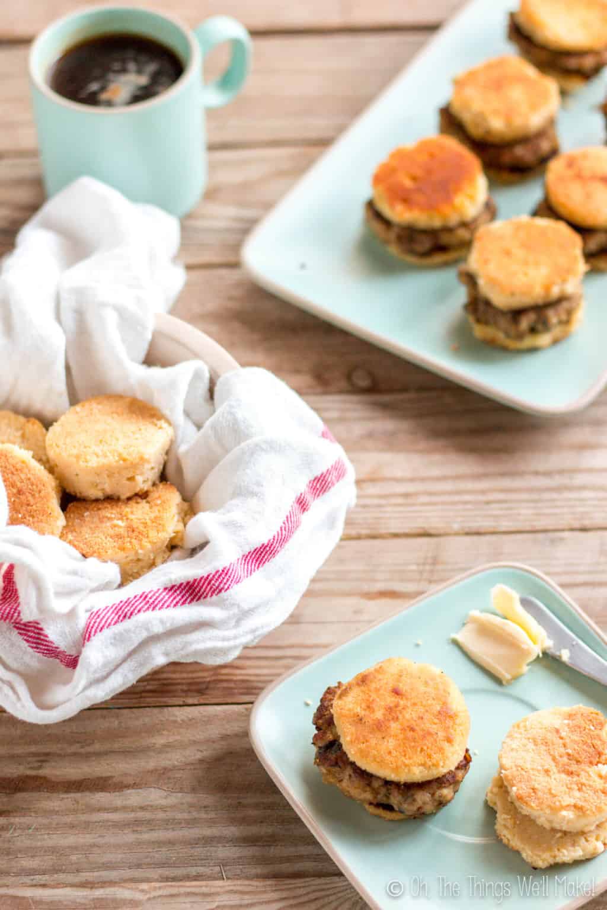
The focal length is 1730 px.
Of the spot at pixel 251,503 and the mint green coffee mug at 139,128, the more remote from the camera is the mint green coffee mug at 139,128.
The distance from the camera to the sausage patty at 372,782 is seventy centimetres.
Of the coffee mug handle and the golden brown biscuit at 402,721, the more remote from the camera is the coffee mug handle.
